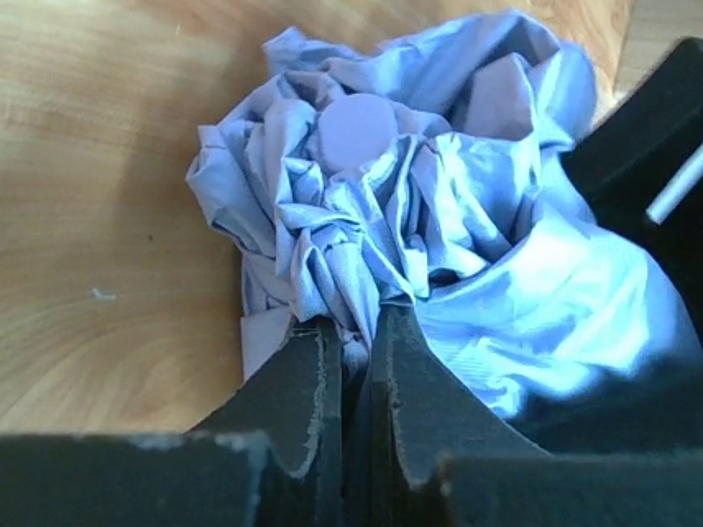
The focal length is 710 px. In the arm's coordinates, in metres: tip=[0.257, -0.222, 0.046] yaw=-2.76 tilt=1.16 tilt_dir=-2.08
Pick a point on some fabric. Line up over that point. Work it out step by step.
Fabric: pixel (383, 187)
Going straight down, the gripper lands at: (199, 262)
Offset right in the image ≈ -0.005 m, ignoring height (the point only appears right of the landing spot because of the viewpoint)
Offset up in the image ≈ 0.026 m
Image right, in the arm's axes = (cos(yaw), sin(yaw)) = (cos(-2.76), sin(-2.76)) = (-0.928, -0.372)
Image up, in the arm's axes = (-sin(yaw), cos(yaw)) = (0.372, -0.928)
Move = offset right × image right + offset up × image up = -0.005 × (-0.928, -0.372) + 0.026 × (0.372, -0.928) = (0.014, -0.022) m
Target = tip + move = (0.257, -0.222) + (0.014, -0.022) = (0.271, -0.244) m
Length of the move = √(0.014² + (-0.022)²) = 0.026 m
Lined up already (within 0.02 m)? 0.026 ≥ 0.02, so no
